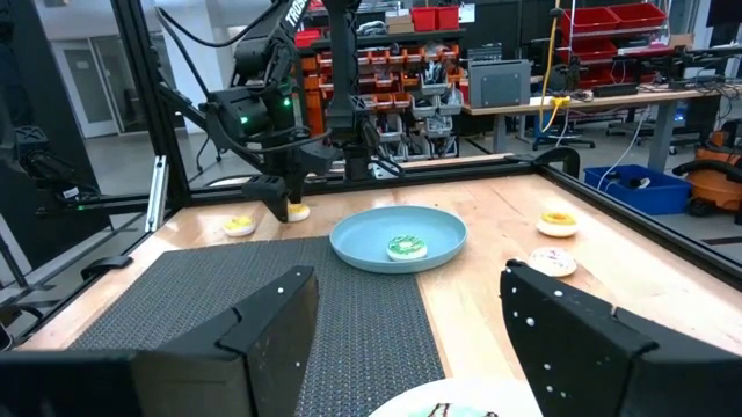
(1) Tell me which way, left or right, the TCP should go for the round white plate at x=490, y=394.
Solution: right
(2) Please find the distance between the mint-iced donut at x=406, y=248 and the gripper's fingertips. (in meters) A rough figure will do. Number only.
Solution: 0.37
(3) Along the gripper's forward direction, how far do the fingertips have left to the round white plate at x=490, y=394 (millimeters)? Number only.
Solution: 96
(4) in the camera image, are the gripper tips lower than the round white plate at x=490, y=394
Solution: no
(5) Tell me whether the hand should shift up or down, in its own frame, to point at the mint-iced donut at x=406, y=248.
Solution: down
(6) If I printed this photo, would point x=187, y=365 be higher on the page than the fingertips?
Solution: no
